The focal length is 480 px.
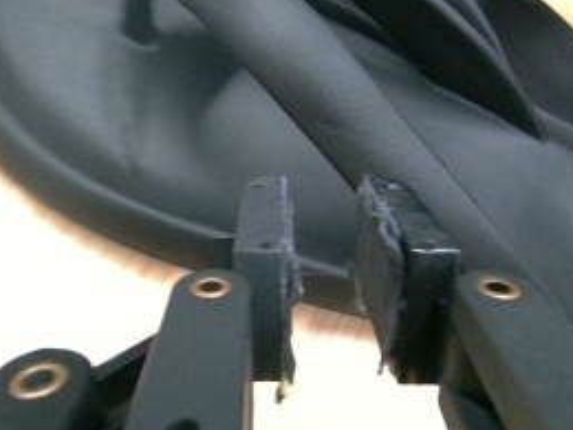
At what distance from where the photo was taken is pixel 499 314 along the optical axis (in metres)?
0.068

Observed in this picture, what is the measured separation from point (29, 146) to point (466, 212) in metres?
0.121

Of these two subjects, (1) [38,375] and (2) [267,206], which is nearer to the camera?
(1) [38,375]

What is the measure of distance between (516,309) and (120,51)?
139 mm

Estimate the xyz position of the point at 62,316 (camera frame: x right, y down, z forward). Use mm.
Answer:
(-65, 29, 136)

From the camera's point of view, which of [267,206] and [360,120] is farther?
[360,120]

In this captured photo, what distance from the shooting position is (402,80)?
188mm

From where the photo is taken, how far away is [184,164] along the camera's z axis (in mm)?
145

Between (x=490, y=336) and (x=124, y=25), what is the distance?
0.147 metres

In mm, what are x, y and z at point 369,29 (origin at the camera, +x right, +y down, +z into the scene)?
(34, -76, 194)

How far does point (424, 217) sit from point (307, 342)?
86 mm

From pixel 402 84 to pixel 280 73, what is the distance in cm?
9.2

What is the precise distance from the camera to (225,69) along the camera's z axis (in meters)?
0.164

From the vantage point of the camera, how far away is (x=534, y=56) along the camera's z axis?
25.4 centimetres

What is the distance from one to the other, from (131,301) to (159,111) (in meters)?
0.059

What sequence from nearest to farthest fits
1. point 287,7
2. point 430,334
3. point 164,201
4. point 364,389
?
point 430,334 → point 287,7 → point 164,201 → point 364,389

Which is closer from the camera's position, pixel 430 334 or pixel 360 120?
pixel 430 334

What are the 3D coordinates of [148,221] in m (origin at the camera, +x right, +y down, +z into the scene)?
(-0.041, 0.002, 0.140)

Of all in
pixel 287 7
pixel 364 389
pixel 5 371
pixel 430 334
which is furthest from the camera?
pixel 364 389

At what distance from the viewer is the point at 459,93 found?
0.632ft

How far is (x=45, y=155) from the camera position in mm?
136

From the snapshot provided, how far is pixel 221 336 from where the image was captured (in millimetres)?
63

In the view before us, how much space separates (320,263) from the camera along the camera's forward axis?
0.498 feet
